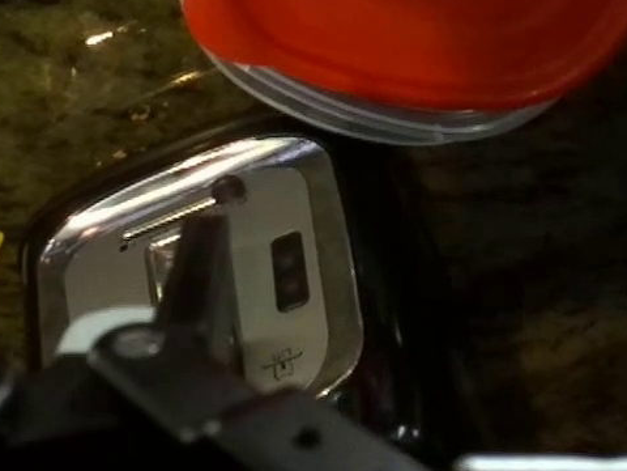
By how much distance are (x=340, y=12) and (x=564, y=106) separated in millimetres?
198

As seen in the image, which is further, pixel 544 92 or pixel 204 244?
pixel 544 92

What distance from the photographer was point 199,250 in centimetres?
14.3

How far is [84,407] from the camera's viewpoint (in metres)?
0.114

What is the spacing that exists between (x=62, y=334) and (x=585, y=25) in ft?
0.722

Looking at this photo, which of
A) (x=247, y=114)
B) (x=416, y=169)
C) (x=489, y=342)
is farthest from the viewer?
(x=489, y=342)

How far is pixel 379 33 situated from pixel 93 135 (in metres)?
0.169

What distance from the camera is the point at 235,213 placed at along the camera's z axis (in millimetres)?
375

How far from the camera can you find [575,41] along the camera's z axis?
31.8 cm

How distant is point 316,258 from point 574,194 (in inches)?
8.24

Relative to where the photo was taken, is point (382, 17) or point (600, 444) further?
point (600, 444)

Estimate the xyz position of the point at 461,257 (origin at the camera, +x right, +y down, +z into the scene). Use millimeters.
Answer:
(79, 11, 515)

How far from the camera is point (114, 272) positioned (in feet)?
1.246

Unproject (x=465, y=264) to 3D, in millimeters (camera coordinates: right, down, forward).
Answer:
(82, 15, 520)

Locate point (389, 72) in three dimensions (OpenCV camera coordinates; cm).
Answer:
(2.5, -5.4, 31.5)

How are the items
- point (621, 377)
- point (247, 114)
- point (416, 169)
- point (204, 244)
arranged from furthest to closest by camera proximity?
1. point (621, 377)
2. point (416, 169)
3. point (247, 114)
4. point (204, 244)

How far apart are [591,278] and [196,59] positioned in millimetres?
263

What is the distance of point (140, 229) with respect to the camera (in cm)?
38.9

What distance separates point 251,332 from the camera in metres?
0.334

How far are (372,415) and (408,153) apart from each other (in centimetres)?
18.6

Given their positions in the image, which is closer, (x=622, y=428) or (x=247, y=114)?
(x=247, y=114)

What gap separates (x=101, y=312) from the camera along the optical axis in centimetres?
36.8

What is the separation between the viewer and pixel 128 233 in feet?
1.279
